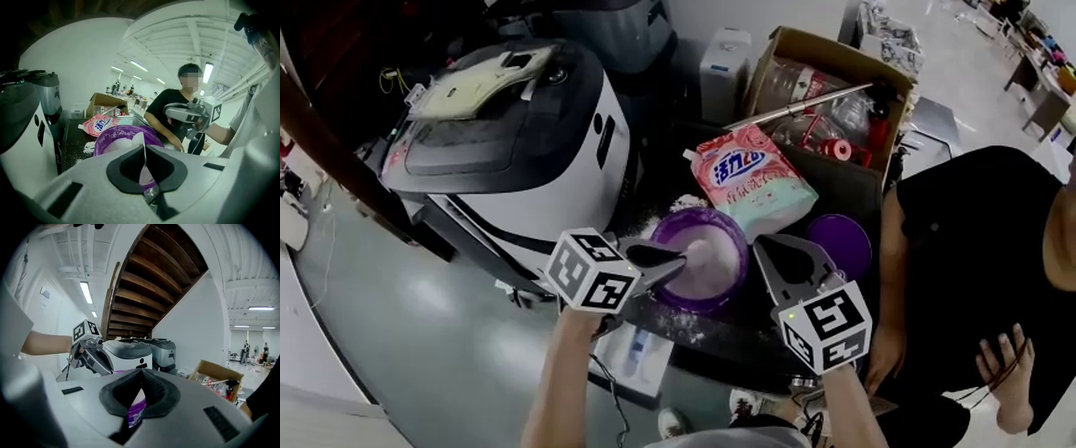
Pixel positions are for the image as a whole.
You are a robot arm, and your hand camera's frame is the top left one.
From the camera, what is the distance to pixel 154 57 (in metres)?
2.237

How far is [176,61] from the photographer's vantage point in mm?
2022

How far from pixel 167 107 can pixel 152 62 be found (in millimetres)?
3509

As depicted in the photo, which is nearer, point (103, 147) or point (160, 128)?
point (103, 147)

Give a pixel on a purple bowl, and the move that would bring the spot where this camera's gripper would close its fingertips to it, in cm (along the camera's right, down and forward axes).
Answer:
(124, 130), offset (-6.6, 0.7, 9.7)

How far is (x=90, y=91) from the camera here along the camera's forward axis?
0.991 meters

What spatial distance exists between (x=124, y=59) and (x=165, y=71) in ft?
8.023

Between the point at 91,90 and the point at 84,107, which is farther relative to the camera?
the point at 91,90

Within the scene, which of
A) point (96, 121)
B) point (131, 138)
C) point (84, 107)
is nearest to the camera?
point (131, 138)

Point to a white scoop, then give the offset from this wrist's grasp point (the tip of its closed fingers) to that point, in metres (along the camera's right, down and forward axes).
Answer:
[138, 139], offset (-0.016, 0.002, 0.018)

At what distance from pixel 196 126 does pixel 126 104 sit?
1.083 m

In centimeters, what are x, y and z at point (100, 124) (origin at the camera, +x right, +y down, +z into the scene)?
(-22.8, 6.7, 32.2)

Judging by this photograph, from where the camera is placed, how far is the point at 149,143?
8.13 inches

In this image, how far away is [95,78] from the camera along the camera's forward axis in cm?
95.3

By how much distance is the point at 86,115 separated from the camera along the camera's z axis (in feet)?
2.548

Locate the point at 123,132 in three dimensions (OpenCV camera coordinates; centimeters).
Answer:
(-6.2, 6.8, 20.8)

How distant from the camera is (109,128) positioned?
168mm

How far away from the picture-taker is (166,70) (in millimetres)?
3052

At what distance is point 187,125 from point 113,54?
4.965 feet
